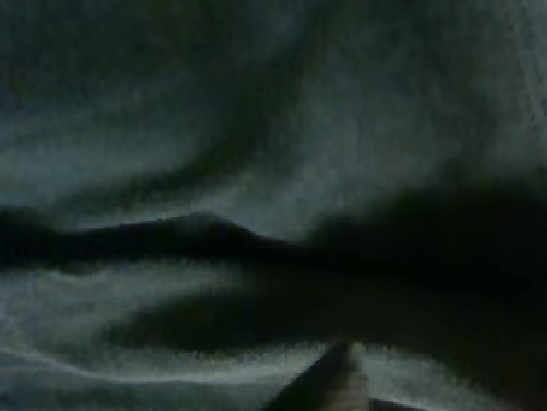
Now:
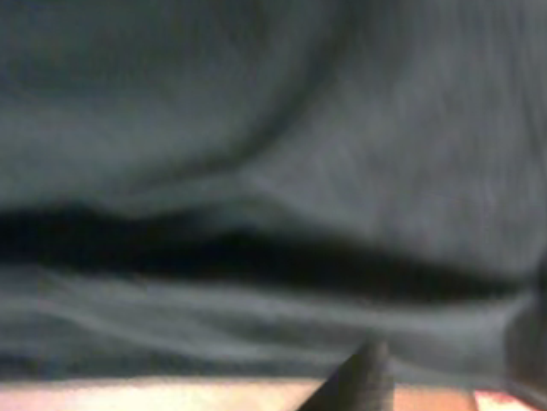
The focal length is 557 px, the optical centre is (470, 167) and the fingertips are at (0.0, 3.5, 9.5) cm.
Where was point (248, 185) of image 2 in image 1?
[197, 204]
